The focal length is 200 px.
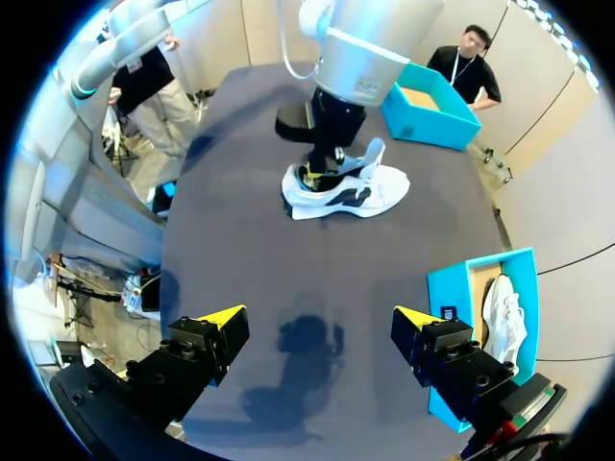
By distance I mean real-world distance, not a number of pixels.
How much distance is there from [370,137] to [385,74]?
16.10 inches

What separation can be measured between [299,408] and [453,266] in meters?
0.429

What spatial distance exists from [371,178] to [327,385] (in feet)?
1.428

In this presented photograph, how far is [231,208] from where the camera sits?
0.446 m

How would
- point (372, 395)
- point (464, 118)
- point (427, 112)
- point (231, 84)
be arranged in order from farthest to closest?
1. point (231, 84)
2. point (464, 118)
3. point (427, 112)
4. point (372, 395)

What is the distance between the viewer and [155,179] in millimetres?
1331

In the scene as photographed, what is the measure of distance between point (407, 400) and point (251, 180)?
660 mm

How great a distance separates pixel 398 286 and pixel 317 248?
0.640 feet

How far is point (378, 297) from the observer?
0.400m

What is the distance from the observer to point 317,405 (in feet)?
1.043

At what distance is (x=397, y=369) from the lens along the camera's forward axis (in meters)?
0.350

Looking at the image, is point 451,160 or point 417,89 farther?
point 417,89

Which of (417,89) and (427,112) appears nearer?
(427,112)

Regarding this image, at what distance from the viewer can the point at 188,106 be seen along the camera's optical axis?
0.927 m

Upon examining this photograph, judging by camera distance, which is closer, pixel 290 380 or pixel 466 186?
pixel 290 380

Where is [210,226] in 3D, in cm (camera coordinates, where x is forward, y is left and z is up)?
(43.0, 26.1, 2.4)

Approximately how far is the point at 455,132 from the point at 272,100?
24.69 inches

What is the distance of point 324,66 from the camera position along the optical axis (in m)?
0.165

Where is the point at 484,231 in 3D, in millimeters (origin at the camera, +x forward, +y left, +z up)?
(464, -493, 13)

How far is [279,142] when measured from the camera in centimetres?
51.4

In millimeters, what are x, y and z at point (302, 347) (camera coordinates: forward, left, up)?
(362, 38, -223)

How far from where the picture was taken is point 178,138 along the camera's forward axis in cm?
112.2

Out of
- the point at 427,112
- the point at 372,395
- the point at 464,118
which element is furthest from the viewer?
the point at 464,118
